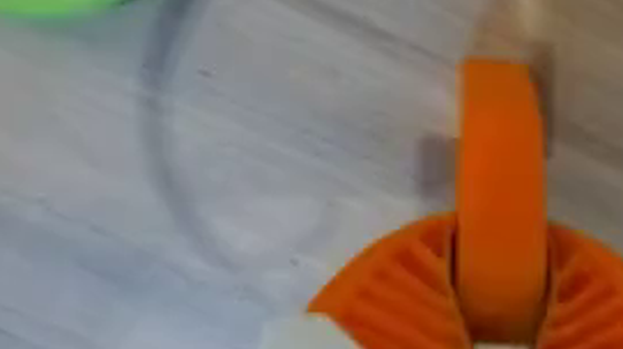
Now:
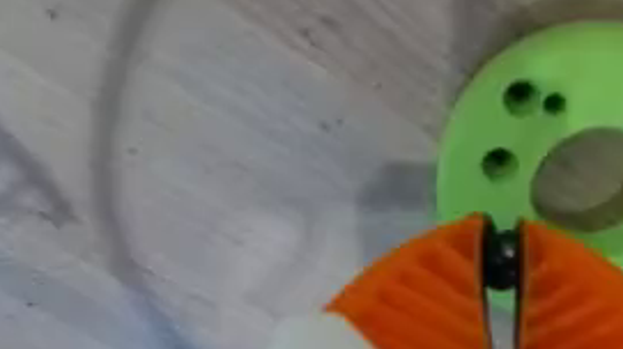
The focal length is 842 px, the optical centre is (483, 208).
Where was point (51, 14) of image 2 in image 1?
out of view
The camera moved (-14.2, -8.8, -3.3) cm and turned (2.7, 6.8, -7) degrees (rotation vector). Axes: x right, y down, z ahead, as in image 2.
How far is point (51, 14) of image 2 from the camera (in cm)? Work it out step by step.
In image 1: out of view, so can't triangulate
Estimated depth ≈ 22.3 cm
